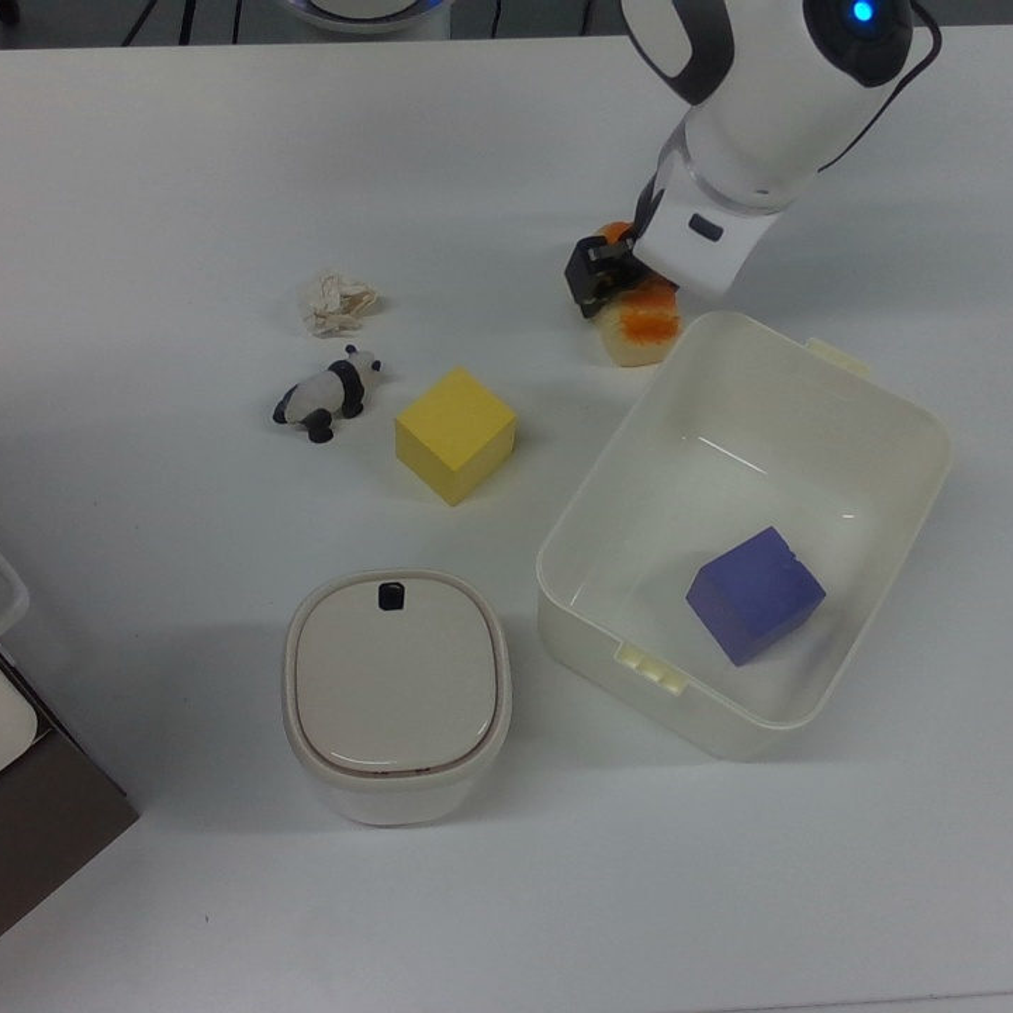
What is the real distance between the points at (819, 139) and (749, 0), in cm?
8.4
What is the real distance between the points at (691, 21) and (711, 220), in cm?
13.1
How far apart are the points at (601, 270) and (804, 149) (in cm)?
20.0
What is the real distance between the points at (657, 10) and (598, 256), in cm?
19.4
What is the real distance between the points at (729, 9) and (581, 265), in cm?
23.9
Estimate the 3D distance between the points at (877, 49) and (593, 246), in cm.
25.8
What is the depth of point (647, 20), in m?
0.722
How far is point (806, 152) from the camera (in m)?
0.703
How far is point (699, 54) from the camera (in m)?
0.700
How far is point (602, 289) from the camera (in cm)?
92.5
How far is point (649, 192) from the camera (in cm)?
84.4
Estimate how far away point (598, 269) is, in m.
0.871
